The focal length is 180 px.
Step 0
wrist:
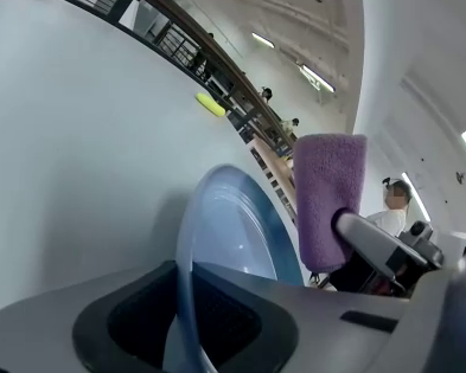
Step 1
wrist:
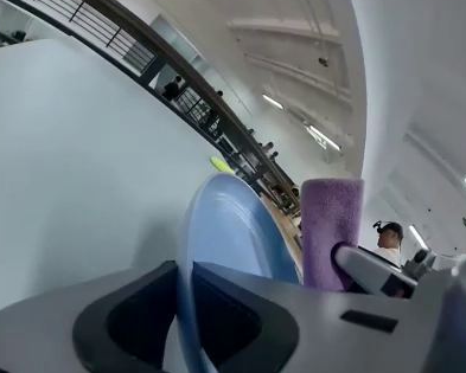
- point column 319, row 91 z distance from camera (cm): 460.0
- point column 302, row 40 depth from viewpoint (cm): 351.2
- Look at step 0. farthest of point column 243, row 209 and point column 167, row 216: point column 243, row 209
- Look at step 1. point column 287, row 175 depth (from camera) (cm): 619.1
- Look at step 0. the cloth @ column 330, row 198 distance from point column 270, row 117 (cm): 170.2
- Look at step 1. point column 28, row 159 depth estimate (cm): 10.0
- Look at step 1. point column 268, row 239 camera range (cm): 24.4
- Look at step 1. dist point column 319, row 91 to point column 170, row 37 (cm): 518.1
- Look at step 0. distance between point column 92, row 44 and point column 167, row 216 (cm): 41.1
